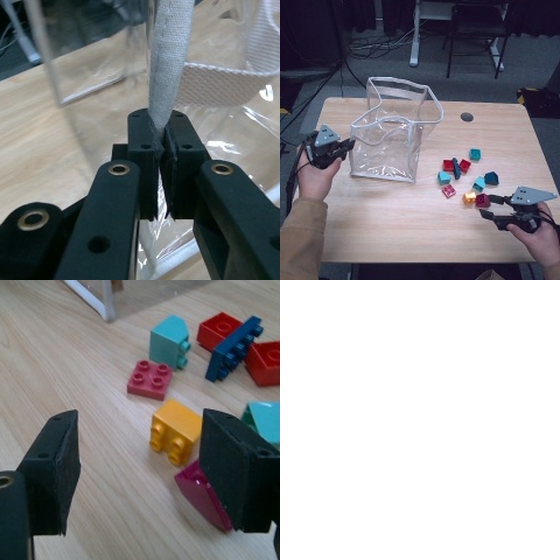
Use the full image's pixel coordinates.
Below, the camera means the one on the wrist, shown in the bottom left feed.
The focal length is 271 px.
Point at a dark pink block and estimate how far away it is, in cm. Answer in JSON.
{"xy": [200, 495], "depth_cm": 15.2}
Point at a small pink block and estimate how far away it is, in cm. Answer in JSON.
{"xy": [151, 378], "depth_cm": 22.3}
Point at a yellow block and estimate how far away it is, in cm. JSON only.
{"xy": [176, 431], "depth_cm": 16.6}
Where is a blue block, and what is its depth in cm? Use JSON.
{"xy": [233, 349], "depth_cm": 21.4}
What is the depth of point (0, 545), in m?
0.05
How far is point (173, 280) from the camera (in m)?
0.34
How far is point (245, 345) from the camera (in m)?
0.23
